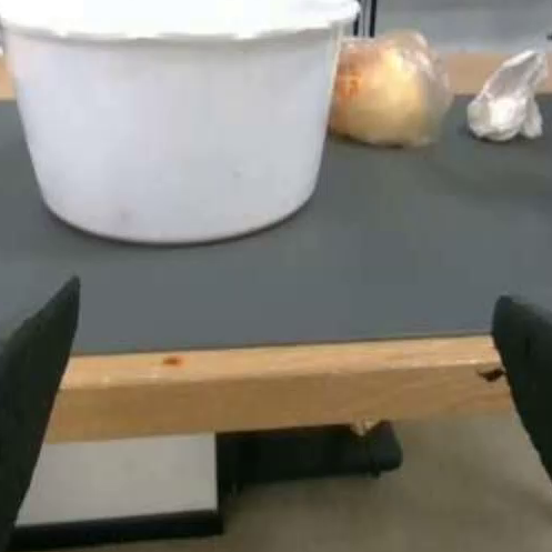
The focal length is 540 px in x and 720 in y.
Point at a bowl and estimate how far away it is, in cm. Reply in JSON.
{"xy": [171, 122], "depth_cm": 27.5}
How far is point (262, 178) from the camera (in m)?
0.310
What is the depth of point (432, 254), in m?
0.310
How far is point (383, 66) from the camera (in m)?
0.437
